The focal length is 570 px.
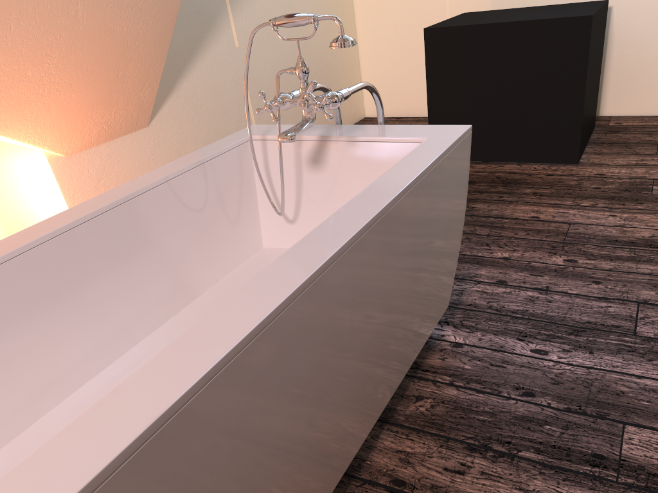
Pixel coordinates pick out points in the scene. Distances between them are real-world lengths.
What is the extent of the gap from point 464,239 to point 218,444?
6.30 ft

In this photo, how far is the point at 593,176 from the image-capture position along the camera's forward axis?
3014 millimetres

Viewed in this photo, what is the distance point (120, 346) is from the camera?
1.49m

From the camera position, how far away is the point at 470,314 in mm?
1996

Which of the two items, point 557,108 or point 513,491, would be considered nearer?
point 513,491

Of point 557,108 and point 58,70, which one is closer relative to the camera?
point 58,70

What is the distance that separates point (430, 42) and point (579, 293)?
1875 mm

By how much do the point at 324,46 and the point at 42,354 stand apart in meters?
3.45

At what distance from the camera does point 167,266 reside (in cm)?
164

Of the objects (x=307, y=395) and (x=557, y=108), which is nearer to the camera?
(x=307, y=395)

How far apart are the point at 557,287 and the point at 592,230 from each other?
53 centimetres

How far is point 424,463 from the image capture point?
1.44 metres

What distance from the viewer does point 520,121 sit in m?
3.24

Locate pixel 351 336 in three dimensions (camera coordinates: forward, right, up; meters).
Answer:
(1.16, 0.05, -0.14)

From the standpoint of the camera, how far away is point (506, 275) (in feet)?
7.24

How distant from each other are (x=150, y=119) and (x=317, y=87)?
4.29 ft

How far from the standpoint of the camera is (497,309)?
6.57ft

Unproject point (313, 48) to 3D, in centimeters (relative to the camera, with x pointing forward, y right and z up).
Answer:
(404, -11, 157)

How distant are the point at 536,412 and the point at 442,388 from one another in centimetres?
27

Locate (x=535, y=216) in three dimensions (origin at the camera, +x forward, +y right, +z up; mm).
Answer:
(2654, 963, 245)

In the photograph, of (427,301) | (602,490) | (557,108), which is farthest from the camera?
(557,108)

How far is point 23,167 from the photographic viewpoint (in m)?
2.45

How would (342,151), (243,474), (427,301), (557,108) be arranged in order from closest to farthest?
(243,474)
(427,301)
(342,151)
(557,108)
